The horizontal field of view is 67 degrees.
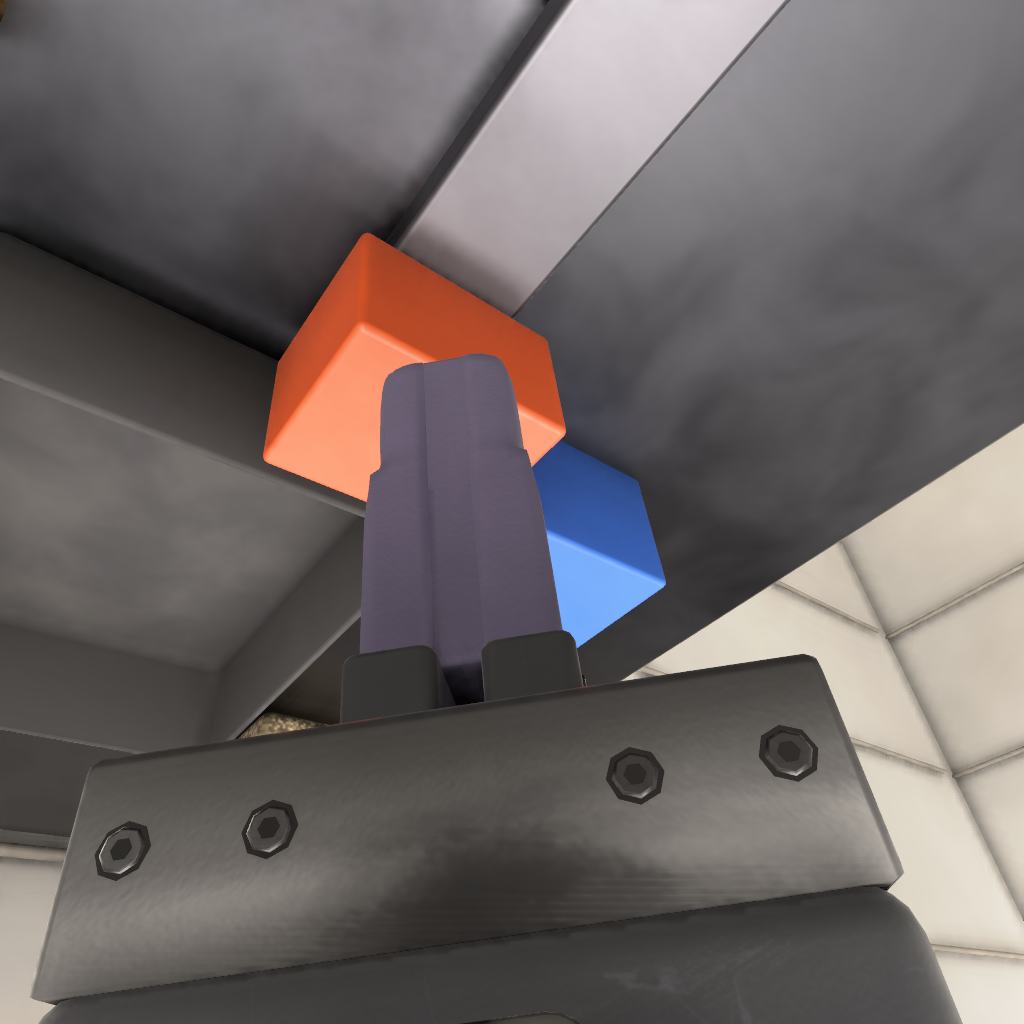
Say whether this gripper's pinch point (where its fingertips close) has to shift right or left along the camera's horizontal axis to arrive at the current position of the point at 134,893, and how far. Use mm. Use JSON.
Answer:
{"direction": "left", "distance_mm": 21}

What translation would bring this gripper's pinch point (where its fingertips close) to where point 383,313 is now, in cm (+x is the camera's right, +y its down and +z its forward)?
(-1.9, -2.5, 4.4)

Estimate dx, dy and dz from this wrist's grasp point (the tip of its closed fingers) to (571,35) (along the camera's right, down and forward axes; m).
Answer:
(0.023, -0.084, 0.038)

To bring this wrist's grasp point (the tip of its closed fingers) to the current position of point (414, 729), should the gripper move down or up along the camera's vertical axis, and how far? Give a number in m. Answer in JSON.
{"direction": "down", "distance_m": 0.039}

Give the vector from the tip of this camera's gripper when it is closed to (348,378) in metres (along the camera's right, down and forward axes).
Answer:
(-0.027, -0.011, 0.046)

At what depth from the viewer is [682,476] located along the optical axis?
0.295 metres

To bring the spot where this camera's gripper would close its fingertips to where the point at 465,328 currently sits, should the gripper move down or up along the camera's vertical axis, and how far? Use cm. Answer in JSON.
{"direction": "up", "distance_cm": 2.7}

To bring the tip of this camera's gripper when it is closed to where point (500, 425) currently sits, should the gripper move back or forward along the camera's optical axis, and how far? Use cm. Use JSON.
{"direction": "back", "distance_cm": 1.9}

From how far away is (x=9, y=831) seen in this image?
1.593 feet

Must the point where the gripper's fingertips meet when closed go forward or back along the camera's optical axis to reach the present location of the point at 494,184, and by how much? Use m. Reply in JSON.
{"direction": "forward", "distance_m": 0.061}

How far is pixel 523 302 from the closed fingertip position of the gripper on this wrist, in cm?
9.7

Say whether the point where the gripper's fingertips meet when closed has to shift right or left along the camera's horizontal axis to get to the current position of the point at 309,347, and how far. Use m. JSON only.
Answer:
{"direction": "left", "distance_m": 0.040}

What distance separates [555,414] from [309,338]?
0.065 m

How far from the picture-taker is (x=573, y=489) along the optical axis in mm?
258

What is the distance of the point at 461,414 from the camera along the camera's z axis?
0.370 feet

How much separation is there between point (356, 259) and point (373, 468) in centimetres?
5.1

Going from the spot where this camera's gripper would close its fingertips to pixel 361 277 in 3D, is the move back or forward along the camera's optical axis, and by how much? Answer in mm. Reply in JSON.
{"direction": "forward", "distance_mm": 49}

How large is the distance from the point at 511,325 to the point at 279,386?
0.064 metres

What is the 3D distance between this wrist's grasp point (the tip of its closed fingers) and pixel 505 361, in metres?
0.070

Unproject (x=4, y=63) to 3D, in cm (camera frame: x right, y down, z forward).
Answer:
(-11.2, -9.9, 17.0)
